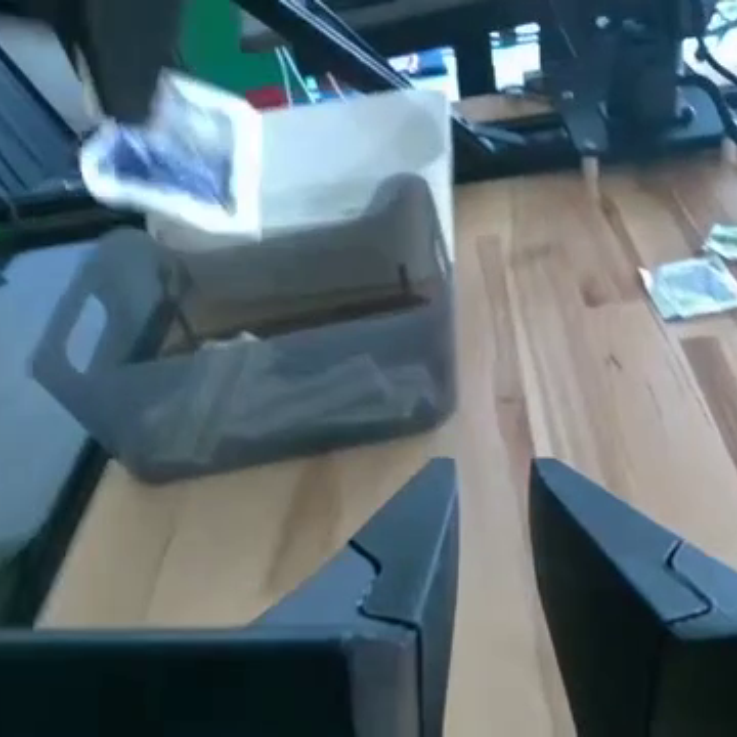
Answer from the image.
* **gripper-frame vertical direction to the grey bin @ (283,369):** down
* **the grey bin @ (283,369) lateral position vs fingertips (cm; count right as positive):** -8.0
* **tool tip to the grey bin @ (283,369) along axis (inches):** 7.3
